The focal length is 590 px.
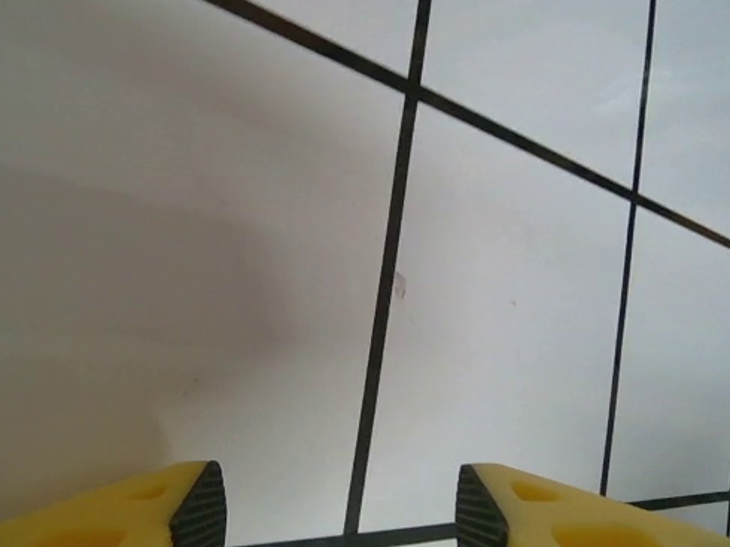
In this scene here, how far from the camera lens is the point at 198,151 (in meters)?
0.102

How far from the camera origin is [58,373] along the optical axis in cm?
8.8

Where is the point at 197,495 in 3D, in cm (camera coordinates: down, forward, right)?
(3.1, 8.2, -2.4)

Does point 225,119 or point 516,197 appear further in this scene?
point 516,197

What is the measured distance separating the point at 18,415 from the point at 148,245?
3.2cm

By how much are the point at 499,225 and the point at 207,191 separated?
8.0 cm

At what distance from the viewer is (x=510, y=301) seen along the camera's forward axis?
156 millimetres

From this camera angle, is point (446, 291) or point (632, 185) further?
point (632, 185)

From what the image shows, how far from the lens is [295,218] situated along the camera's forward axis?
11.5 cm

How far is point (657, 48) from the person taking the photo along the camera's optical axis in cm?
20.5

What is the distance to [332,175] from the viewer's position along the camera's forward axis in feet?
0.395

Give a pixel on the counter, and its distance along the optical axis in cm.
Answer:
(529, 137), 16.1 cm

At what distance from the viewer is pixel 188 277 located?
10.1 cm

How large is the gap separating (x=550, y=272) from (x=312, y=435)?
0.086 meters

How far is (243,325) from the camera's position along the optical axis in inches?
4.25

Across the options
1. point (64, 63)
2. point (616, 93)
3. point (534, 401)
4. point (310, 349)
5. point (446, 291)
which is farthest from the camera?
point (616, 93)

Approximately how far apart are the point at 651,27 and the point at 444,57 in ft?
0.341

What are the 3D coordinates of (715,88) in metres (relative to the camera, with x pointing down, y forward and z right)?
(-0.072, 0.234, 0.136)
